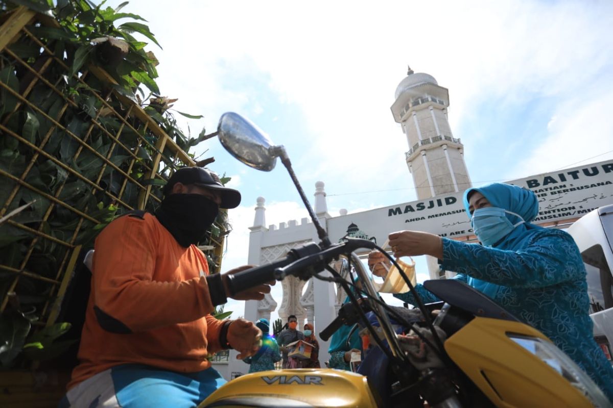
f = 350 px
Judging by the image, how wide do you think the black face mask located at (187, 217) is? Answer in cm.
19.2 centimetres
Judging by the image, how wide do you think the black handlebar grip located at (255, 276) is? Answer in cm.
3.7 centimetres
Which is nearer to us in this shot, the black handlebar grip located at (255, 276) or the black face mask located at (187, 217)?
the black handlebar grip
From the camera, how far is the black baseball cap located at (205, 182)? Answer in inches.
45.7 inches
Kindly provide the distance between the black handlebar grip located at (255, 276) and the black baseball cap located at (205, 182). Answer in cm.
55.3 centimetres
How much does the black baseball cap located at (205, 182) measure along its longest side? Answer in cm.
23.4 centimetres
